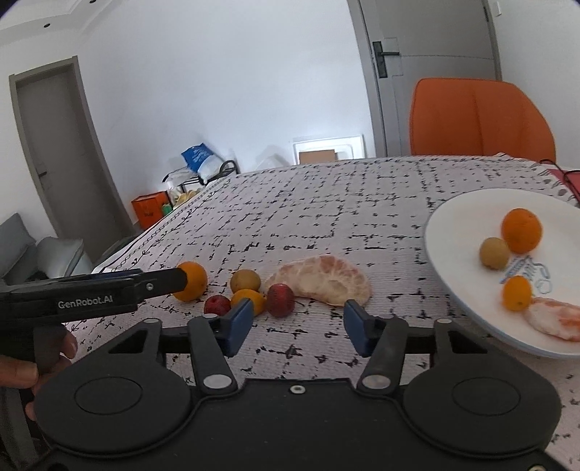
what depth is point (228,67) at about 1.54 metres
Depth reading at point (416,69)? about 1.24 metres
As seen in the photo, which lies farther from the camera: point (364,150) or point (347,60)? point (364,150)
distance camera point (248,8) about 1.26 metres
how far away is point (361,28) from the camera in this shot about 1.19 metres
Depth estimate for point (248,277), please. about 0.23 metres
